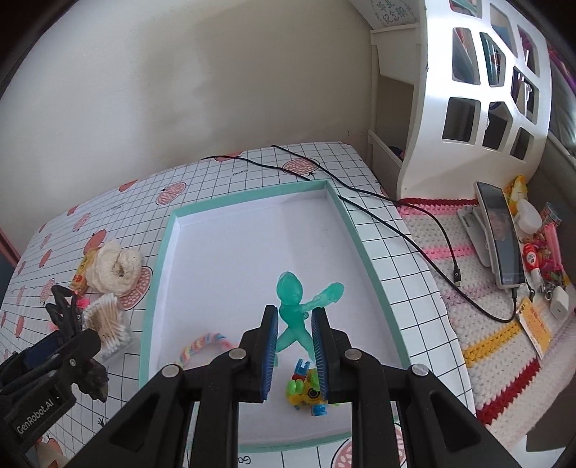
**Question:** Which is the more faraway one, the spot at pixel <414, 247> or the spot at pixel <223, 95>? Reply in plain English.
**Answer:** Of the spot at pixel <414, 247> and the spot at pixel <223, 95>, the one with the larger depth is the spot at pixel <223, 95>.

**Question:** Please tell me the depth of the spot at pixel <366, 185> as seen from the camera. Give it in centimetres. Reply in plain English.
**Answer:** The distance between the camera and the spot at pixel <366, 185> comes out to 33cm.

**Question:** Could you estimate how far the spot at pixel <210, 162> is from the camera, in centimetres? Reply in plain English.
**Answer:** The spot at pixel <210, 162> is at a depth of 41cm.

**Question:** How far is it from the spot at pixel <223, 95> over to the spot at pixel <414, 247>, in centimetres? Reply in plain English.
**Answer:** Between the spot at pixel <223, 95> and the spot at pixel <414, 247>, the distance is 42cm.

**Question:** What's the depth of the spot at pixel <184, 98> in this frame, in centimetres? Reply in plain English.
**Answer:** From the viewpoint of this photo, the spot at pixel <184, 98> is 33cm away.

**Question:** is the spot at pixel <262, 208> closer than 66cm to the camera
**Answer:** yes

**Question:** camera to the spot at pixel <252, 219> distance pls
Give it in centimetres. Reply in plain English.
**Answer:** The depth of the spot at pixel <252, 219> is 29cm.

